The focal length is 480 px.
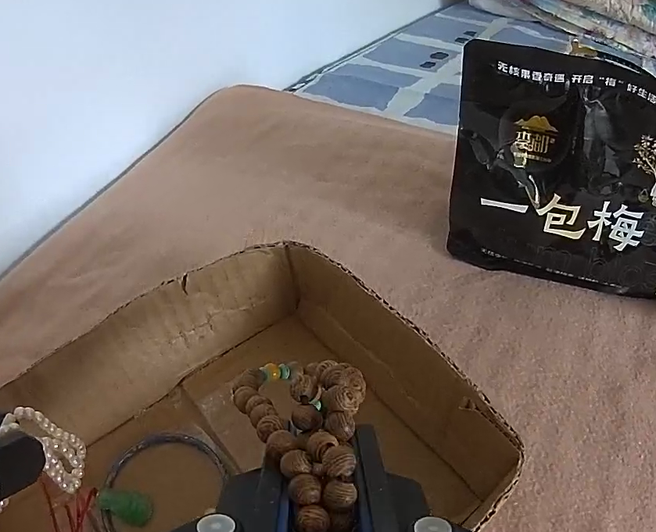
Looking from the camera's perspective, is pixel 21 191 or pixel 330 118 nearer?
pixel 21 191

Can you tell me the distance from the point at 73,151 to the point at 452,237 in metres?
0.33

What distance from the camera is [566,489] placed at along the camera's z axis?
0.20 metres

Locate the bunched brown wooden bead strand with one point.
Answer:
[310,439]

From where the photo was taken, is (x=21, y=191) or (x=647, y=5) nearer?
(x=21, y=191)

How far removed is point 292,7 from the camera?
55.3 centimetres

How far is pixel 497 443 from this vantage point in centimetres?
17.0

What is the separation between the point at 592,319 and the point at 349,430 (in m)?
0.24

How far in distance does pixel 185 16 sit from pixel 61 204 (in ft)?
0.74

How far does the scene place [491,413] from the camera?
170mm

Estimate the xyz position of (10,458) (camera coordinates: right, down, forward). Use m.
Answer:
(-0.095, 0.056, 0.112)

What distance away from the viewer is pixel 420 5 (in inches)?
32.81

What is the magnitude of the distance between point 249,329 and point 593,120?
23.4 cm

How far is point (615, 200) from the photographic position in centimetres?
25.7

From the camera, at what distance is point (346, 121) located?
0.46 m

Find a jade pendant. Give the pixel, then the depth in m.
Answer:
[127,505], 0.199 m

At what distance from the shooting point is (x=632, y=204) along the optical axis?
254 mm

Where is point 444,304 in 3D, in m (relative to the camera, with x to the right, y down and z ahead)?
(0.073, 0.023, 0.295)

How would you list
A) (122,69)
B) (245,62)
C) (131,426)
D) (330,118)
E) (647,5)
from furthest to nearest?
1. (647,5)
2. (245,62)
3. (330,118)
4. (122,69)
5. (131,426)
